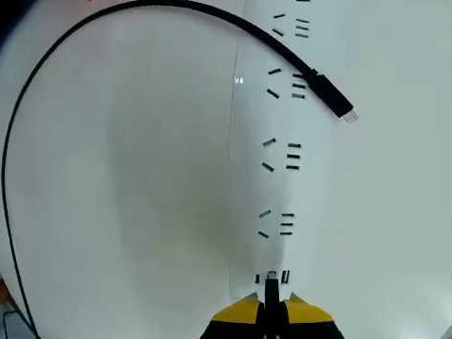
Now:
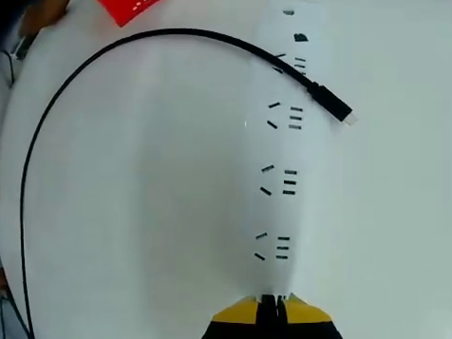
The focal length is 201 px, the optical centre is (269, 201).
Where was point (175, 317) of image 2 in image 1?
[180, 301]
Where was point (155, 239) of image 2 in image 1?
[150, 227]
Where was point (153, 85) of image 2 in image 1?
[131, 57]
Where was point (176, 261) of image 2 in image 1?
[175, 247]
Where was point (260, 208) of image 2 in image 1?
[262, 185]
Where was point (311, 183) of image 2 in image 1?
[316, 157]
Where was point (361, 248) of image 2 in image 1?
[362, 221]
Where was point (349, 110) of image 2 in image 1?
moved
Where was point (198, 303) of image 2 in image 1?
[203, 285]
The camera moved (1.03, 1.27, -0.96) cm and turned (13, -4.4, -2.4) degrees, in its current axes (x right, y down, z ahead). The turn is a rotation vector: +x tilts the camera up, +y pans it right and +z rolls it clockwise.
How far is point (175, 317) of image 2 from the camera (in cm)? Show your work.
In image 1: (180, 301)
Lens distortion: too large to triangulate
Depth ≈ 12.6 cm
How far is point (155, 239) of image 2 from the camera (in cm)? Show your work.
In image 1: (150, 227)
Lens distortion: too large to triangulate
Depth ≈ 12.0 cm
